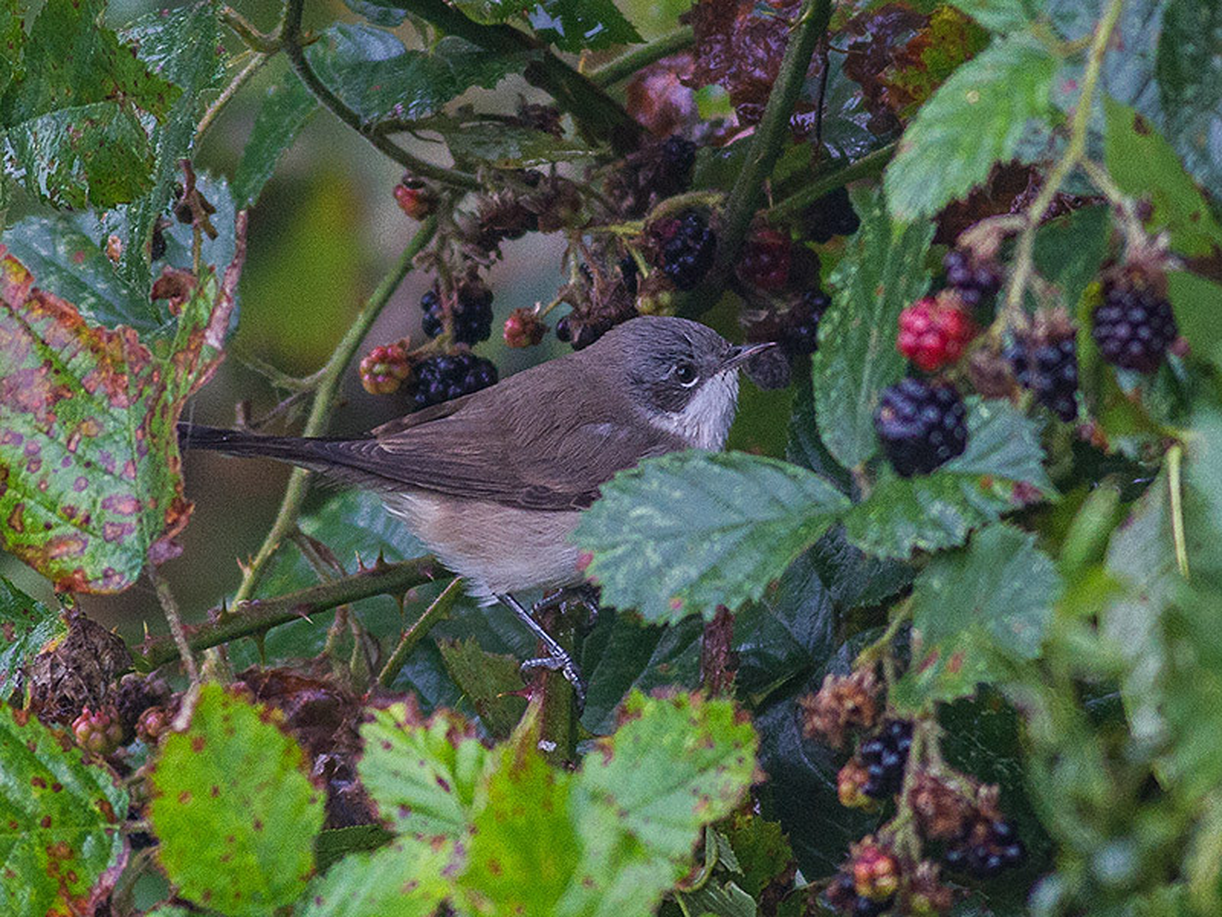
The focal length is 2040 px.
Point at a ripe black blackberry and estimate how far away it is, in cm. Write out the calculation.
Pixel: (1048, 362)
Edges: (1040, 314), (1062, 419)
Apparent span = sqrt((1062 - 1040)^2 + (419 - 314)^2) = 107 px
Physical span ≈ 2.1 cm
Distance = focal length * physical span / apparent span = 2040 * 2.1 / 107 = 40.0 cm
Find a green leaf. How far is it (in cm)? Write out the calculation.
Pixel: (865, 327)
Edges: (837, 459), (880, 196)
Apparent span = sqrt((880 - 837)^2 + (459 - 196)^2) = 266 px
Physical span ≈ 5.8 cm
Distance = focal length * physical span / apparent span = 2040 * 5.8 / 266 = 44.5 cm
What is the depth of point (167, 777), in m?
0.41
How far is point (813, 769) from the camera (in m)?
0.55
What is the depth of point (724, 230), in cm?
62.3
